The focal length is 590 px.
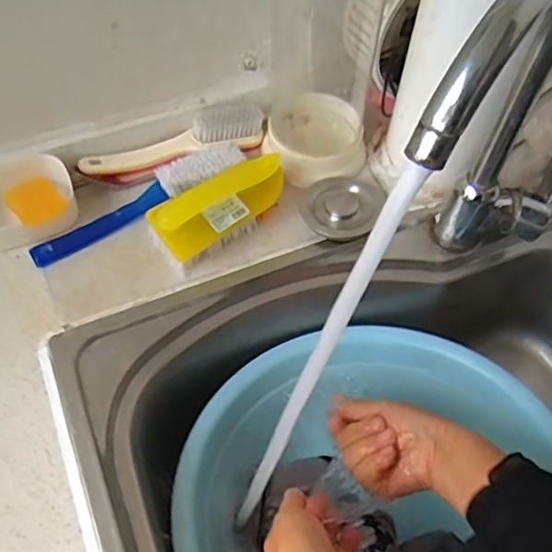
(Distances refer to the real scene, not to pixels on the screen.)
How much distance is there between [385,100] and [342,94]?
0.05 meters

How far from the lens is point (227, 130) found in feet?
2.07

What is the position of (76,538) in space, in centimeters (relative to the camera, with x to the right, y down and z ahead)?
(-14.9, 19.6, 43.7)

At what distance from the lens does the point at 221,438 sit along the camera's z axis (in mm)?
558

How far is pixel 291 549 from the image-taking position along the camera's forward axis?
0.39 m

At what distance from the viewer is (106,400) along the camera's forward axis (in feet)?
1.60

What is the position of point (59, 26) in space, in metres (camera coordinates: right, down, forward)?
(-0.209, -0.241, 0.567)

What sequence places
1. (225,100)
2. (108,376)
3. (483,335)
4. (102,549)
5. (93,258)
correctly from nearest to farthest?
1. (102,549)
2. (108,376)
3. (93,258)
4. (225,100)
5. (483,335)

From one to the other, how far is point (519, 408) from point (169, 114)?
1.495 ft

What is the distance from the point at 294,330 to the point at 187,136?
0.24 m

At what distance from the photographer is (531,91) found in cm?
43.0

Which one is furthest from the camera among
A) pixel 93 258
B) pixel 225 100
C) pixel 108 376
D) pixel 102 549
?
pixel 225 100

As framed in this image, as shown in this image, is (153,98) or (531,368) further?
(531,368)

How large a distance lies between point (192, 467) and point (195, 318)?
13.3cm

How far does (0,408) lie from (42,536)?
0.11 meters

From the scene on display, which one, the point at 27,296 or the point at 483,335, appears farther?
the point at 483,335

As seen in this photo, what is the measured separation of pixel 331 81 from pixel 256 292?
26.4cm

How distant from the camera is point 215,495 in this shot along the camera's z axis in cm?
54.1

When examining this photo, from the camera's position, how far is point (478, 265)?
0.59m

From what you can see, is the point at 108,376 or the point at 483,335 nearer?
the point at 108,376

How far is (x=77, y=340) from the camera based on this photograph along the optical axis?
517mm

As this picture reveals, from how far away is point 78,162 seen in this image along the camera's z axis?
0.60 meters

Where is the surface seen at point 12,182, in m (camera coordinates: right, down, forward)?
(-0.264, -0.094, 0.587)
